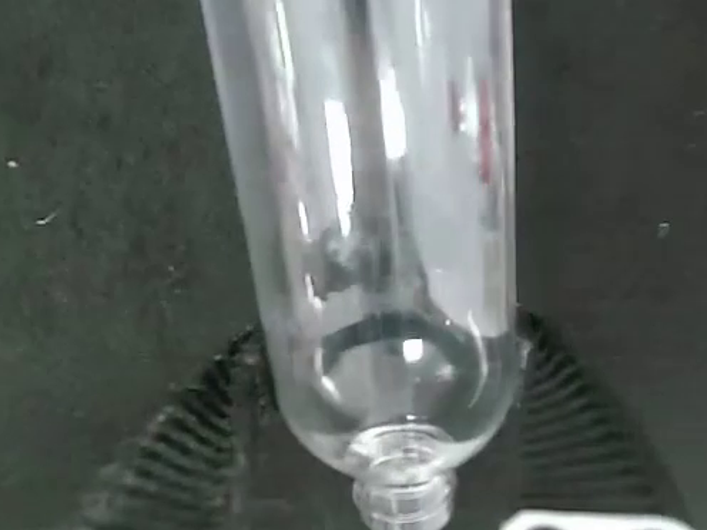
What depth does the camera see the point at (573,365) at (m)? Digits only. Answer: 0.110
What depth does the camera see the point at (616,238) at (m)? Digits only. Answer: 0.147
What depth does the camera see the point at (126,73) at (m)? Digits only. Answer: 0.124
What depth does the camera see the point at (680,242) at (m)? Digits only. Answer: 0.149
What depth does the camera see the point at (73,201) at (m)? Digits only. Answer: 0.130
What depth does the camera see the point at (50,124) at (m)? Digits only. Answer: 0.125
How far apart, point to point, are the point at (126,73) and the point at (680,242) (m)? Digits only. Answer: 0.127
